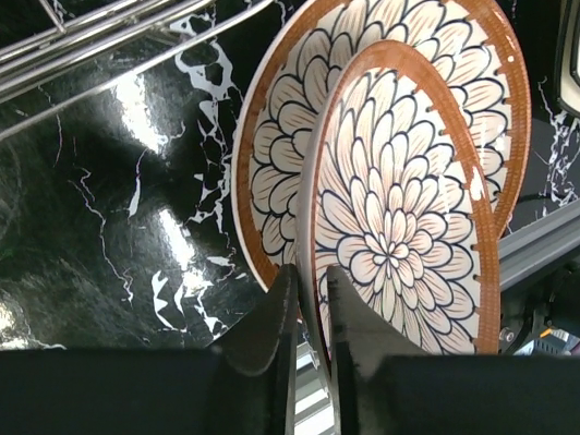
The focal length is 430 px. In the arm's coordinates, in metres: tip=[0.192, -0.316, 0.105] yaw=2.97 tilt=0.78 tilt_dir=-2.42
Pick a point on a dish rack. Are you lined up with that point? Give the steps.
Dish rack: pixel (15, 68)
Going straight down, the gripper lands at: (251, 233)
Error right in the picture ≈ -0.081 m
Error up in the picture ≈ 0.071 m
Picture right, in the arm's axes = (cos(yaw), sin(yaw)) = (cos(2.97), sin(2.97)) = (-0.985, 0.171)
Picture up, in the arm's axes = (-sin(yaw), cos(yaw)) = (-0.171, -0.985)
Move = error right × picture right + error up × picture up = -0.081 × (-0.985, 0.171) + 0.071 × (-0.171, -0.985) = (0.068, -0.084) m
New position = tip + move = (0.192, -0.316) + (0.068, -0.084) = (0.260, -0.400) m
Length of the move = √(0.068² + (-0.084)²) = 0.108 m
Lined up (within 0.02 m)? 0.108 ≥ 0.02, so no
